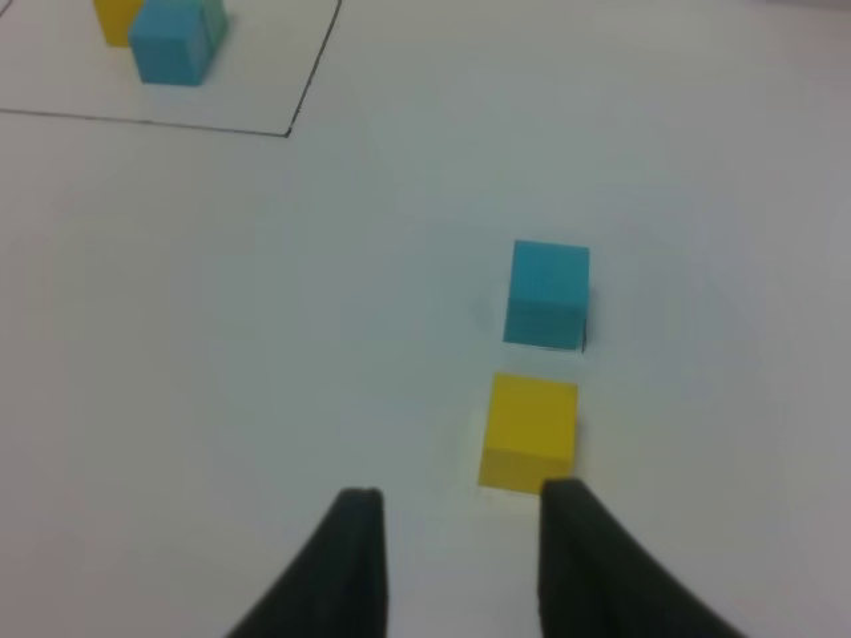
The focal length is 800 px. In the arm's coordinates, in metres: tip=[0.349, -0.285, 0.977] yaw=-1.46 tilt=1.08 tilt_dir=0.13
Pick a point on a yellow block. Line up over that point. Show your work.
Yellow block: at (531, 431)
Where the gripper would land: below the picture
Error right in the picture ≈ 0.038 m
Error up in the picture ≈ 0.141 m
Picture right, in the arm's axes = (cos(yaw), sin(yaw)) = (cos(-1.46), sin(-1.46)) = (0.111, -0.994)
Picture up, in the arm's axes = (-sin(yaw), cos(yaw)) = (0.994, 0.111)
Move = error right × picture right + error up × picture up = 0.038 × (0.111, -0.994) + 0.141 × (0.994, 0.111) = (0.144, -0.022) m
Goal = tip + move = (0.349, -0.285) + (0.144, -0.022) = (0.493, -0.307) m
Distance to move = √(0.144² + (-0.022)²) = 0.146 m
Already lined up (within 0.02 m)? 0.146 ≥ 0.02, so no
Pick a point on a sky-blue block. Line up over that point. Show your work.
Sky-blue block: at (545, 294)
Where the gripper would land: below the picture
Error right in the picture ≈ 0.053 m
Error up in the picture ≈ 0.220 m
Picture right, in the arm's axes = (cos(yaw), sin(yaw)) = (cos(-1.46), sin(-1.46)) = (0.111, -0.994)
Picture up, in the arm's axes = (-sin(yaw), cos(yaw)) = (0.994, 0.111)
Move = error right × picture right + error up × picture up = 0.053 × (0.111, -0.994) + 0.220 × (0.994, 0.111) = (0.225, -0.028) m
Goal = tip + move = (0.349, -0.285) + (0.225, -0.028) = (0.574, -0.313) m
Distance to move = √(0.225² + (-0.028)²) = 0.227 m
Already lined up (within 0.02 m)? 0.227 ≥ 0.02, so no
